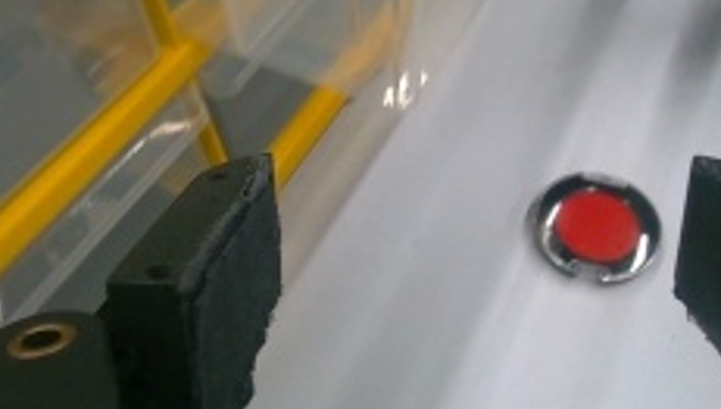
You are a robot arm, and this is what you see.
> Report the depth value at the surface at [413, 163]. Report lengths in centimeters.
37 centimeters or so.
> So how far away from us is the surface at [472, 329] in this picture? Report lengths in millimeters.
Approximately 310 millimeters.
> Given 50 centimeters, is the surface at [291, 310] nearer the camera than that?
yes
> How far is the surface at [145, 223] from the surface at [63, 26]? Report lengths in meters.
Straight line: 0.09 meters.
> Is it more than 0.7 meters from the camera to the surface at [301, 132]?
no
